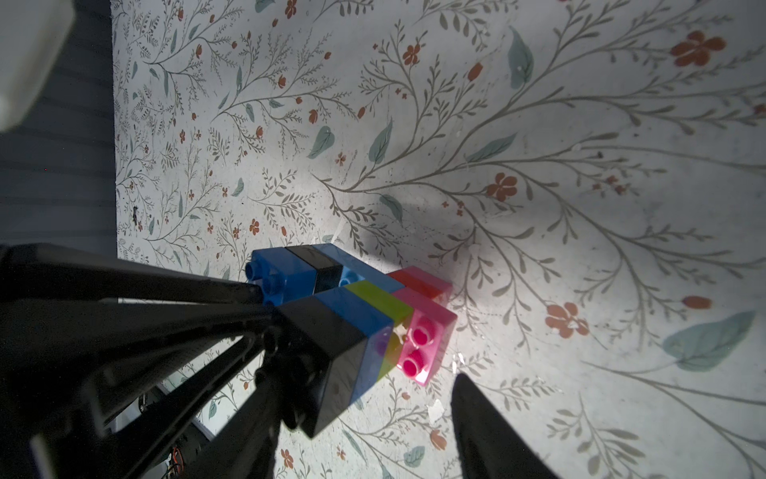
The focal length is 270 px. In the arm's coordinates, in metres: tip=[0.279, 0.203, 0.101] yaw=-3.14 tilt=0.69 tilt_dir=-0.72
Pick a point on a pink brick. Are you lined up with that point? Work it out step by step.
Pink brick: at (422, 331)
Going straight down, the gripper lands at: (412, 349)
Gap right in the image ≈ 0.004 m
Gap up in the image ≈ 0.008 m
Image right, in the arm's axes = (cos(yaw), sin(yaw)) = (cos(-3.14), sin(-3.14)) = (-1.000, -0.002)
Image up, in the arm's axes = (-sin(yaw), cos(yaw)) = (0.002, -1.000)
Move = gap right * image right + gap up * image up = 0.004 * (-1.000, -0.002) + 0.008 * (0.002, -1.000) = (-0.004, -0.008) m
Goal = tip + move = (0.279, 0.203) + (-0.004, -0.008) = (0.275, 0.195) m
Length of the move = sqrt((-0.004)^2 + (-0.008)^2) = 0.009 m
Lined up (within 0.02 m)? 0.009 < 0.02, so yes
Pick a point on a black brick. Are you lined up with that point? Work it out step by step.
Black brick: at (332, 361)
Going straight down, the gripper lands at: (412, 349)
Gap right in the image ≈ -0.005 m
Gap up in the image ≈ 0.014 m (as if seen from straight overhead; perspective puts the point's pixel below the landing spot)
Image right, in the arm's axes = (cos(yaw), sin(yaw)) = (cos(-3.14), sin(-3.14)) = (-1.000, -0.002)
Image up, in the arm's axes = (-sin(yaw), cos(yaw)) = (0.002, -1.000)
Move = gap right * image right + gap up * image up = -0.005 * (-1.000, -0.002) + 0.014 * (0.002, -1.000) = (0.005, -0.014) m
Goal = tip + move = (0.279, 0.203) + (0.005, -0.014) = (0.284, 0.189) m
Length of the move = sqrt(0.005^2 + (-0.014)^2) = 0.015 m
Lined up (within 0.02 m)? 0.015 < 0.02, so yes
